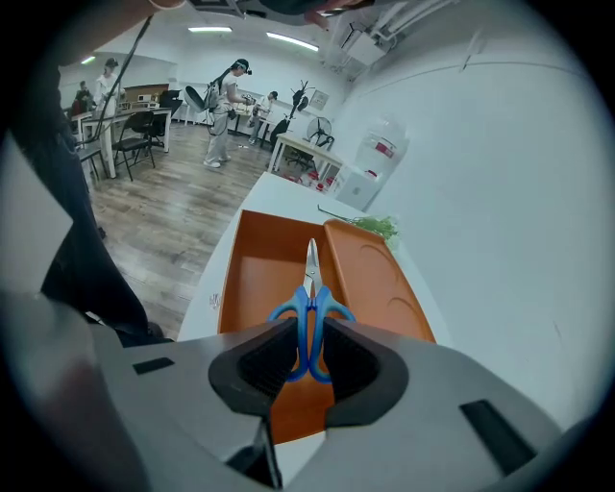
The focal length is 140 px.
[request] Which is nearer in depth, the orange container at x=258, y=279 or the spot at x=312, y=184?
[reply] orange container at x=258, y=279
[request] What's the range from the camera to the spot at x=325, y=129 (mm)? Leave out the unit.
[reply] 3081
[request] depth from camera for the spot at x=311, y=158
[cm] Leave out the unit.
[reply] 337.8
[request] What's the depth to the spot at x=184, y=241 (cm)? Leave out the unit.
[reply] 89.9
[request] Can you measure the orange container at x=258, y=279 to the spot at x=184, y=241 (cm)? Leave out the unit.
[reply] 111.7
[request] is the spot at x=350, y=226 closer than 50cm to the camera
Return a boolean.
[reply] true
